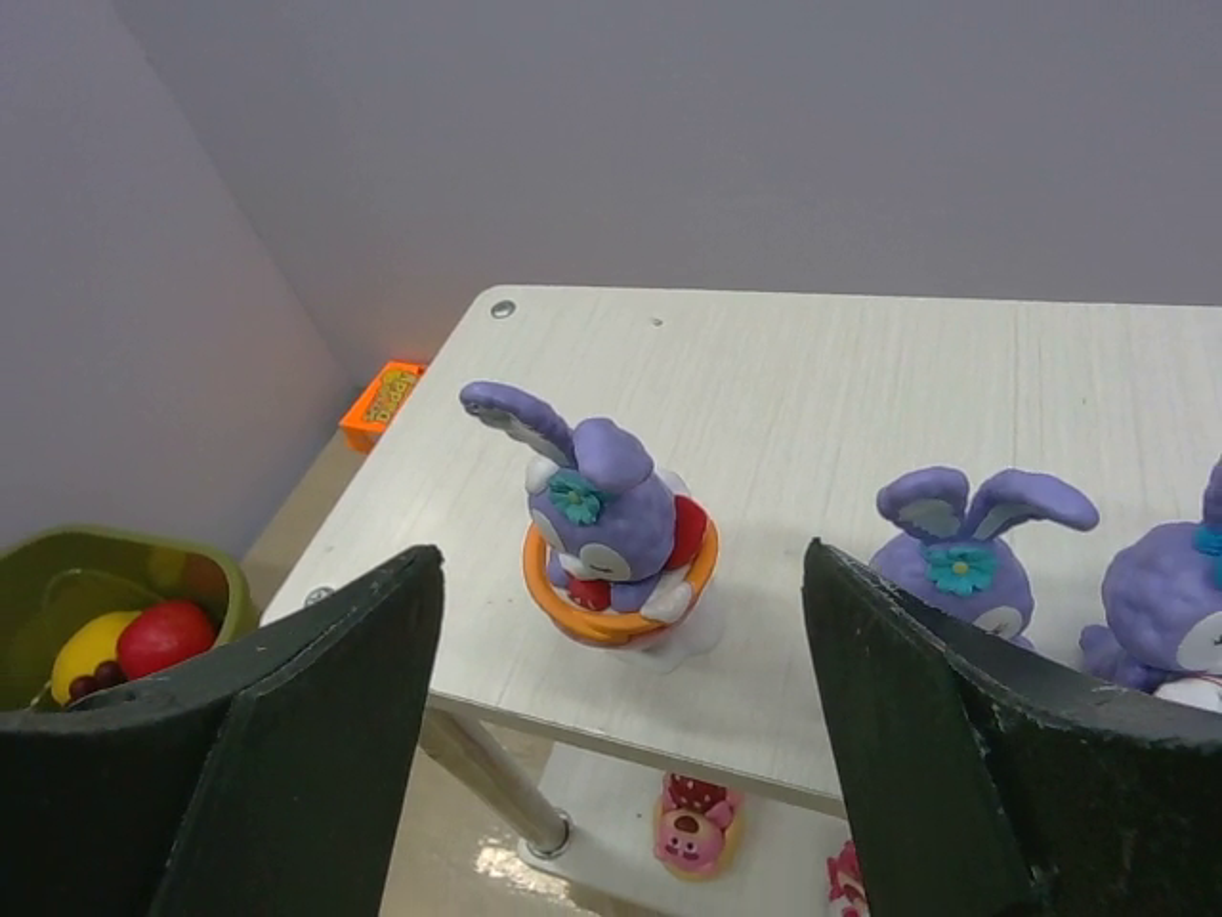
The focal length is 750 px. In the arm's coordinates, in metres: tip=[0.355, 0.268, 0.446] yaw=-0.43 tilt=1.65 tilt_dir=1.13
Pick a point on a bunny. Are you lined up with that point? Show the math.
Bunny: pixel (617, 526)
Spot straight below the gripper: (619, 560)
Error right in the picture ≈ -0.003 m
Error up in the picture ≈ 0.016 m
Picture right, in the arm's axes = (cos(yaw), sin(yaw)) = (cos(-0.43), sin(-0.43)) = (0.909, -0.417)
Picture up, in the arm's axes = (-sin(yaw), cos(yaw)) = (0.417, 0.909)
Move = error right · picture right + error up · picture up = -0.003 · (0.909, -0.417) + 0.016 · (0.417, 0.909) = (0.004, 0.016) m
Target = tip + move = (0.355, 0.268) + (0.004, 0.016) = (0.359, 0.284) m
Distance to move = √(0.004² + 0.016²) = 0.016 m
Lined up (within 0.02 m)? 0.016 < 0.02, so yes
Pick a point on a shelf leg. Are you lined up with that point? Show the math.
Shelf leg: pixel (455, 744)
Spot straight below the gripper: (619, 560)
Error right in the picture ≈ -0.123 m
Error up in the picture ≈ 0.056 m, after correcting for the viewing angle (in raw pixels, the point is below the landing spot)
Picture right, in the arm's axes = (cos(yaw), sin(yaw)) = (cos(-0.43), sin(-0.43)) = (0.909, -0.417)
Picture up, in the arm's axes = (-sin(yaw), cos(yaw)) = (0.417, 0.909)
Move = error right · picture right + error up · picture up = -0.123 · (0.909, -0.417) + 0.056 · (0.417, 0.909) = (-0.088, 0.102) m
Target = tip + move = (0.355, 0.268) + (-0.088, 0.102) = (0.267, 0.370) m
Distance to move = √((-0.088)² + 0.102²) = 0.135 m
Lined up (within 0.02 m)? 0.135 ≥ 0.02, so no
